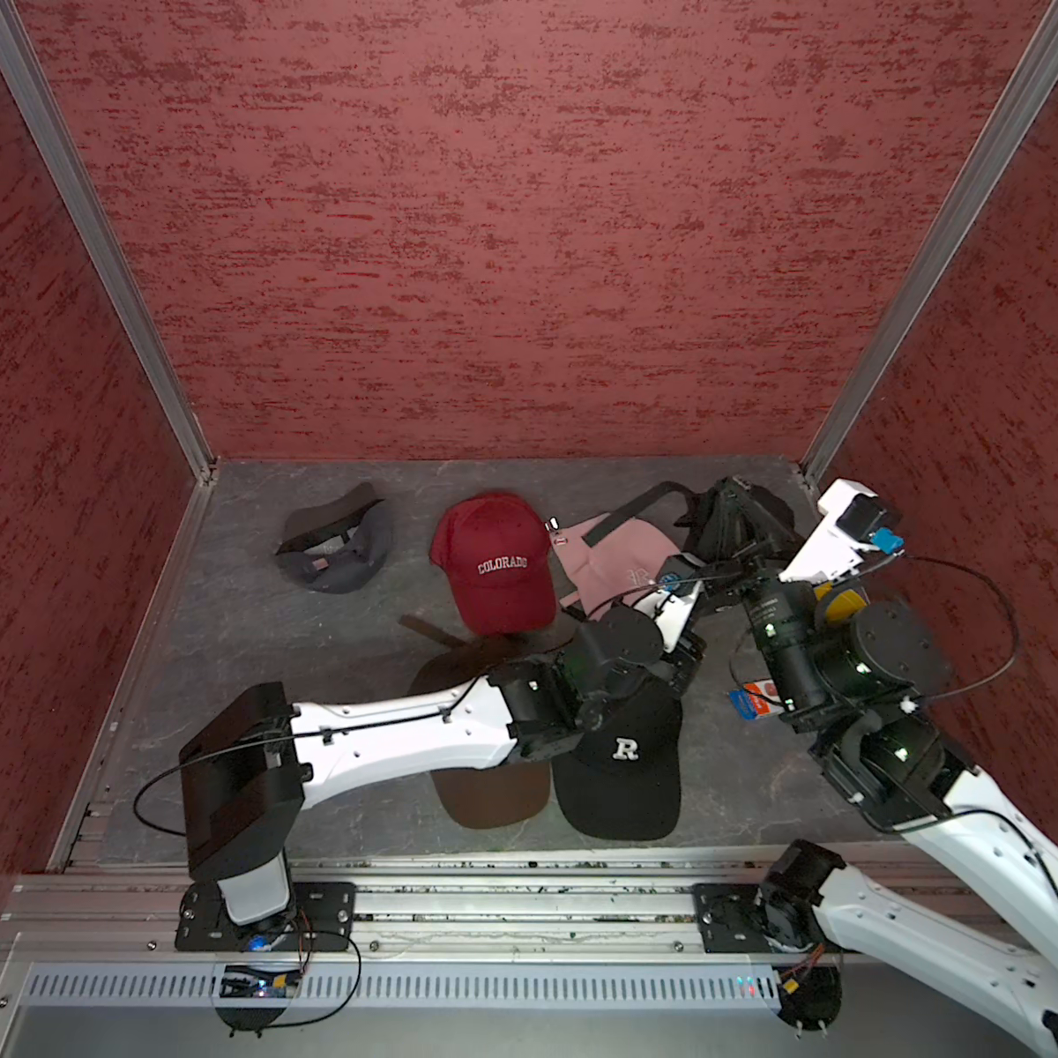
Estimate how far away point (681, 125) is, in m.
0.80
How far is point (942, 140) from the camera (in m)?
0.83
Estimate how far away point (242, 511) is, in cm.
115.5
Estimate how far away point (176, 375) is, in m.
1.11
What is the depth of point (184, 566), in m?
1.10
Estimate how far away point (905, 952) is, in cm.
56.3
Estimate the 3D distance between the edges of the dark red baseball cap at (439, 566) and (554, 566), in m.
0.19
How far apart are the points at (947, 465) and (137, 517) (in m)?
1.25
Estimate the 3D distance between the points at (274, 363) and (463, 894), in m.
0.86
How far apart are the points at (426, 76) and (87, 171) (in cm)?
47.5
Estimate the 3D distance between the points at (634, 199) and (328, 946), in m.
1.01
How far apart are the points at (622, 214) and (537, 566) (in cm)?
53.8
